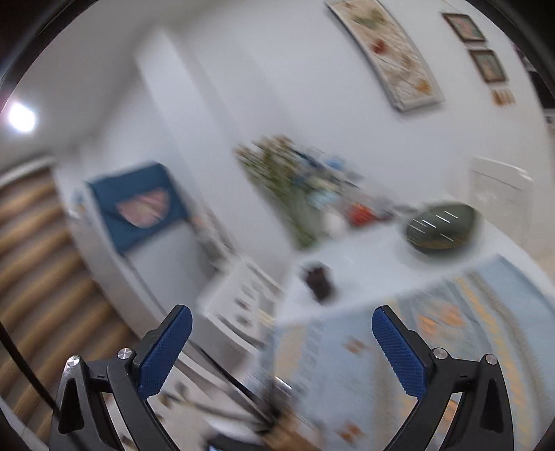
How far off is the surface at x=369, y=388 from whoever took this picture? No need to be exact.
289 millimeters
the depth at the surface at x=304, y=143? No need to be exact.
855 millimeters
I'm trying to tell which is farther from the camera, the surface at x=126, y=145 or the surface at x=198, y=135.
the surface at x=126, y=145
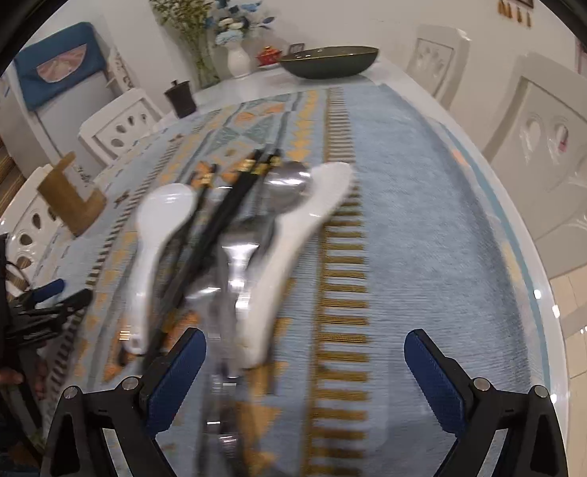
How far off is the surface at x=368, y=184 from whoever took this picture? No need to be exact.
201 millimeters
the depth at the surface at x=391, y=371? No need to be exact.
105 millimeters
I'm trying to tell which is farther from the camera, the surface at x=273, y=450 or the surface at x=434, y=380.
the surface at x=273, y=450
